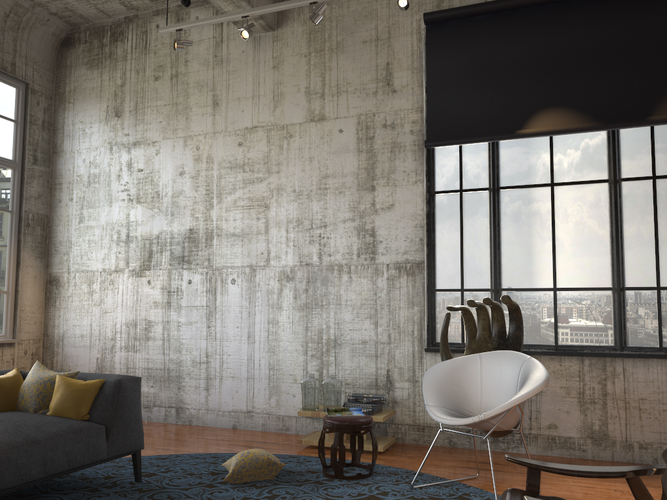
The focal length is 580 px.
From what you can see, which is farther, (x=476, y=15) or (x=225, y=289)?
(x=225, y=289)

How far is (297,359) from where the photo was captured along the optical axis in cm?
641

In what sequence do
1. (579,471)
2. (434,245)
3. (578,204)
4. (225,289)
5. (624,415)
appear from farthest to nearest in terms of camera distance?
(225,289) > (434,245) > (578,204) > (624,415) > (579,471)

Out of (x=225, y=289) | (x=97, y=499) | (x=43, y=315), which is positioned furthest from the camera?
(x=43, y=315)

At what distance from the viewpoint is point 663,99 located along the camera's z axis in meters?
5.30

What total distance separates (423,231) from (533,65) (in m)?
1.96

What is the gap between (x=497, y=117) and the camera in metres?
5.83

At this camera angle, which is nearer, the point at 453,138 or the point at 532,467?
the point at 532,467

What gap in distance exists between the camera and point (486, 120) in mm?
5865

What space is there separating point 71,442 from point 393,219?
3.71 meters

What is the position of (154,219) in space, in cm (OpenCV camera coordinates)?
(-225, -62, 725)

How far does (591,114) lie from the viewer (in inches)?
217

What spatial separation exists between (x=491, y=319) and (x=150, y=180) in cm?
451

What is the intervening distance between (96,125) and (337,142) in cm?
348

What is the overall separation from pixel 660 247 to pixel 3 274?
7.46m

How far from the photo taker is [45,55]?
791cm

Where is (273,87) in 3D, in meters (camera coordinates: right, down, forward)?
(-0.71, -2.13, 6.80)

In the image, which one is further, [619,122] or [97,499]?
[619,122]

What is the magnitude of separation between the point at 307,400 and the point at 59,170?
16.0 feet

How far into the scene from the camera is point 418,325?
597 cm

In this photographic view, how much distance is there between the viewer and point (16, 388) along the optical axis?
4308 millimetres

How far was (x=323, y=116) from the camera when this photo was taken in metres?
6.54

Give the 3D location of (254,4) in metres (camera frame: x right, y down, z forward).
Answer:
(-0.87, -2.91, 6.36)
